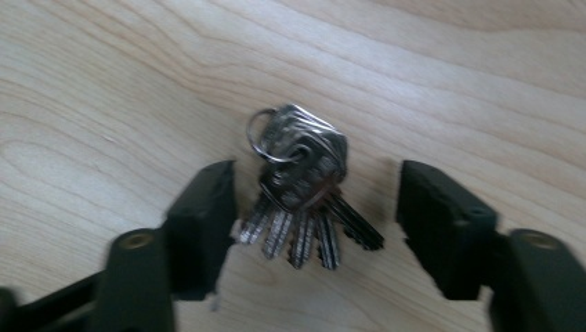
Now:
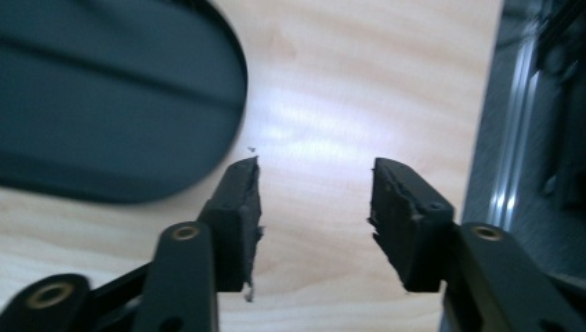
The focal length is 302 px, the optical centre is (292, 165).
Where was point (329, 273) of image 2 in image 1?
[566, 14]
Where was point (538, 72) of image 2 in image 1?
out of view
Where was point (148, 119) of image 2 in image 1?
out of view
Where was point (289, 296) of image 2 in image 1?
[464, 37]
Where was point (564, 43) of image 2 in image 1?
out of view
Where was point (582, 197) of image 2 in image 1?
out of view
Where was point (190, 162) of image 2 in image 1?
out of view
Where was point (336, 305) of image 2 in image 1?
[550, 93]
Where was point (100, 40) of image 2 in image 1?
out of view
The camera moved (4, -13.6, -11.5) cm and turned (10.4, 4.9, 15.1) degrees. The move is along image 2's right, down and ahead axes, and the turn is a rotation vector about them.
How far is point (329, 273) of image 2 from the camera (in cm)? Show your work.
Match in image 1: (566, 14)
Lens distortion: small
With the camera's turn undone = (566, 14) rotated by (-10.4, -4.9, -15.1) degrees = (469, 32)
Shift in y = 32 − 273 = -241 px
Pixels from centre = 32 − 165 = -133 px
Depth = (focal length × move down − pixels from centre × move ahead) / shift = (302 × (-13.6) − (-133) × (-11.5)) / (-241) = (-4107.2 − 1529.5) / (-241) = -5636.7 / (-241) = 23.4 cm
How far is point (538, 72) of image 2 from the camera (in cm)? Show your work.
Match in image 1: out of view, so can't triangulate
Depth ≈ 101.6 cm
